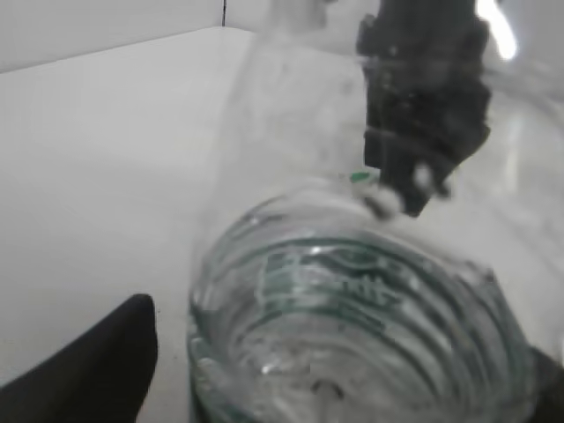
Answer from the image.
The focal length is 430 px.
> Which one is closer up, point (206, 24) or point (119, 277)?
point (119, 277)
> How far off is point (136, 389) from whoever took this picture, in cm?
10.6
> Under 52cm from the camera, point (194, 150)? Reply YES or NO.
YES
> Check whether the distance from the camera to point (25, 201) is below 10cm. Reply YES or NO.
NO
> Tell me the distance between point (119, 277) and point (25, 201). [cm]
7.3
